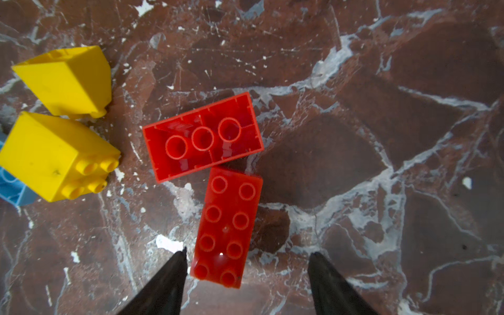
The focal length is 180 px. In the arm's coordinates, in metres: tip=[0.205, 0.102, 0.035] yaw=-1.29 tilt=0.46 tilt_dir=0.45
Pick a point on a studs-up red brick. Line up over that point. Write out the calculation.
Studs-up red brick: at (233, 189)
Where the gripper would land: (244, 253)
Error right in the image ≈ -0.006 m
Error up in the image ≈ 0.033 m
Image right, in the arm's axes = (cos(yaw), sin(yaw)) = (cos(-1.29), sin(-1.29)) = (0.277, -0.961)
Image up, in the arm's axes = (-sin(yaw), cos(yaw)) = (0.961, 0.277)
Move = error right × image right + error up × image up = -0.006 × (0.277, -0.961) + 0.033 × (0.961, 0.277) = (0.030, 0.015) m
Target = tip + move = (0.205, 0.102) + (0.030, 0.015) = (0.235, 0.117) m
Distance to move = √(0.030² + 0.015²) = 0.034 m
Lined up to begin with (within 0.02 m)? 0.034 ≥ 0.02, so no
